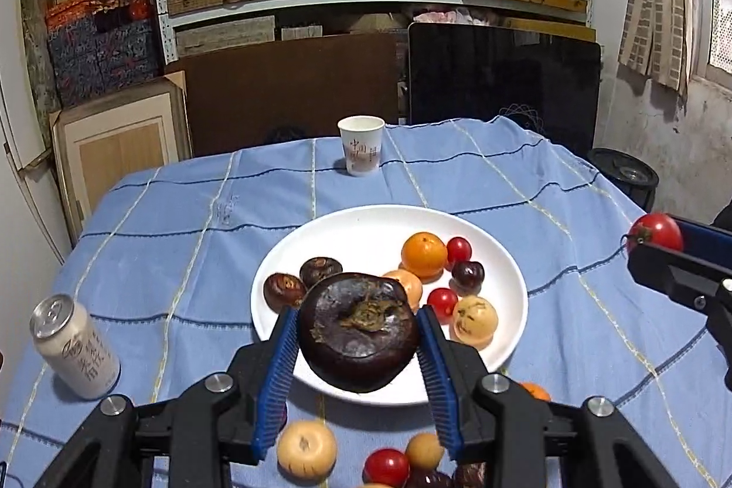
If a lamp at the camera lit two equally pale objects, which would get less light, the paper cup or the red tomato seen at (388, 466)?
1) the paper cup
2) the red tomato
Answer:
1) the paper cup
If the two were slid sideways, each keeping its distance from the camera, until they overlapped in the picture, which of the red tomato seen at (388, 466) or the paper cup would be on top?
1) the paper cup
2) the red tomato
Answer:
2) the red tomato
